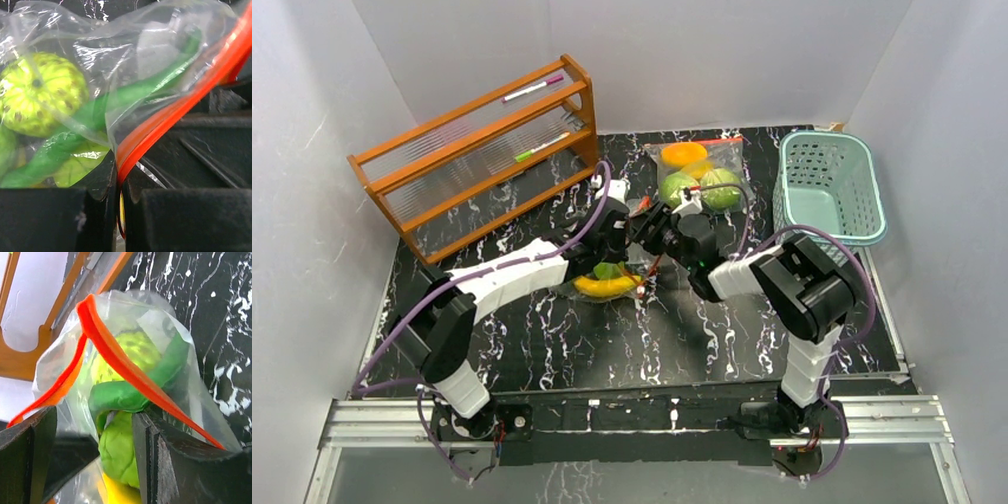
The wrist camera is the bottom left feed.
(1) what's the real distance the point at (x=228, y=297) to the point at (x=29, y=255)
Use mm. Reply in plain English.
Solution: Going straight from the point at (x=228, y=297) to the point at (x=29, y=255) covers 619 mm.
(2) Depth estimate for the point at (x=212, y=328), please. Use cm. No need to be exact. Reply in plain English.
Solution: In camera coordinates, the point at (x=212, y=328) has a depth of 21 cm.
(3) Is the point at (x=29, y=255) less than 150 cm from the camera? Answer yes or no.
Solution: yes
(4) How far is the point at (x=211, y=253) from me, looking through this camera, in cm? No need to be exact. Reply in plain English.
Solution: Measured from the camera, the point at (x=211, y=253) is 23 cm away.
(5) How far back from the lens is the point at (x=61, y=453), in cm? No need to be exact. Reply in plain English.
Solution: The estimated depth of the point at (x=61, y=453) from the camera is 14 cm.
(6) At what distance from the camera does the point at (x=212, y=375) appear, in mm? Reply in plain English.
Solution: The distance from the camera to the point at (x=212, y=375) is 206 mm.
